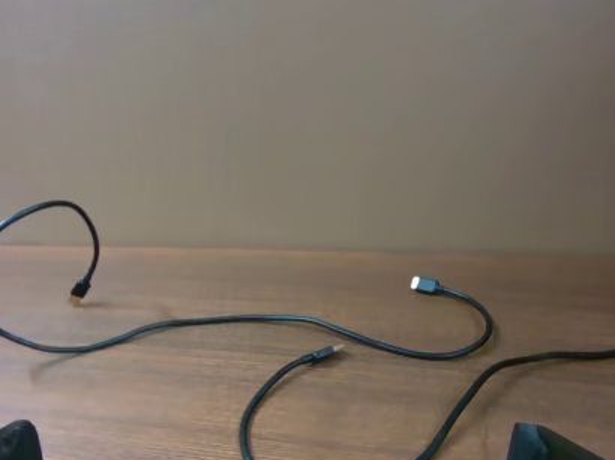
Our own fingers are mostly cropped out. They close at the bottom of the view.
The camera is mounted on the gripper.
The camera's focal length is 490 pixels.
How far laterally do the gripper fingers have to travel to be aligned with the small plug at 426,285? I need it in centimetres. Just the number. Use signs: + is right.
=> +15.0
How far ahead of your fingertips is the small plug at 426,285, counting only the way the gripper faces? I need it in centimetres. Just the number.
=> 39.2
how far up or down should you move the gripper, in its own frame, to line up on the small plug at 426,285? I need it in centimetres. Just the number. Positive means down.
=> +15.9
